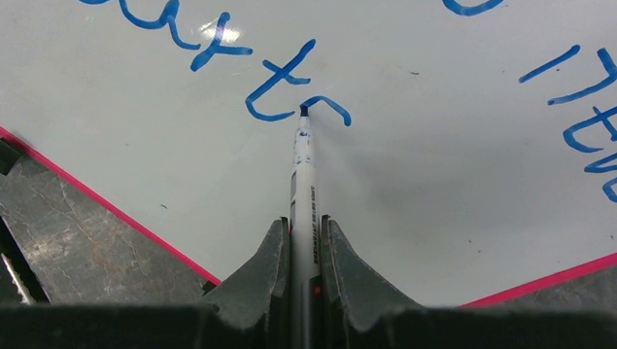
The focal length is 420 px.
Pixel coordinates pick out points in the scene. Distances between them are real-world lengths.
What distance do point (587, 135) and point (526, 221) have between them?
47mm

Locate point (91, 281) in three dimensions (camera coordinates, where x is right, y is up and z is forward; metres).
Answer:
(-0.149, -0.073, 0.287)

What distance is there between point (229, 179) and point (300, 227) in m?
0.092

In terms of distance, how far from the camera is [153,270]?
0.295 metres

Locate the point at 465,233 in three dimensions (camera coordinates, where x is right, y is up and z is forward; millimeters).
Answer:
(75, -28, 199)

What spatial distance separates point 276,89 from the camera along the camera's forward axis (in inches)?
6.94

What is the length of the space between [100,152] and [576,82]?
22.3 cm

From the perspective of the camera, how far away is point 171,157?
216mm

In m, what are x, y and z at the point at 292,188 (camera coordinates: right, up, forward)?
(-0.006, -0.005, 0.153)

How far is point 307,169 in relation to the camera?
0.509ft

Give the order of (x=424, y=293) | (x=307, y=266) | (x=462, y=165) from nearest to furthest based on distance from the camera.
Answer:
(x=307, y=266) < (x=462, y=165) < (x=424, y=293)

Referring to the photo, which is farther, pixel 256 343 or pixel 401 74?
pixel 401 74

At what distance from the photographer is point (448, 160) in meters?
0.177

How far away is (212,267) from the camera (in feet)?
0.885

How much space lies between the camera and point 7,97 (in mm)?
220

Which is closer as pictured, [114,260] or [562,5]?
[562,5]

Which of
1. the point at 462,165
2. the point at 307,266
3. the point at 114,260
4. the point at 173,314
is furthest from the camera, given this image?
the point at 114,260

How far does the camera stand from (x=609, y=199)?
0.169 meters

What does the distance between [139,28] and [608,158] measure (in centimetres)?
19.3

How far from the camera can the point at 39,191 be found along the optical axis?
271 millimetres

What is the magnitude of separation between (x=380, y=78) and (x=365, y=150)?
0.114 feet

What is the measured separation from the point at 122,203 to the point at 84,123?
5.5cm

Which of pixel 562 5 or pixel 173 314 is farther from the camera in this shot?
pixel 562 5
